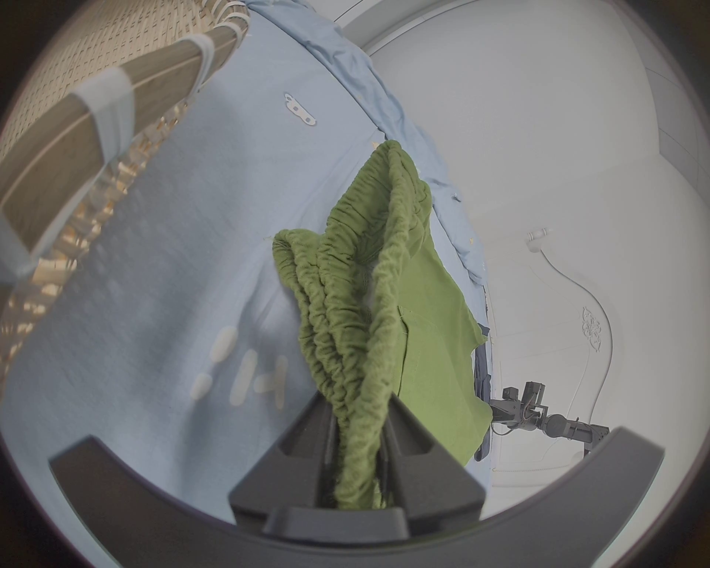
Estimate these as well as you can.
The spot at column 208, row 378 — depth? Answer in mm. 63 mm.
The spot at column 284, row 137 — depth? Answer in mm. 136 mm.
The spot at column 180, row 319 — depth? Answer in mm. 62 mm.
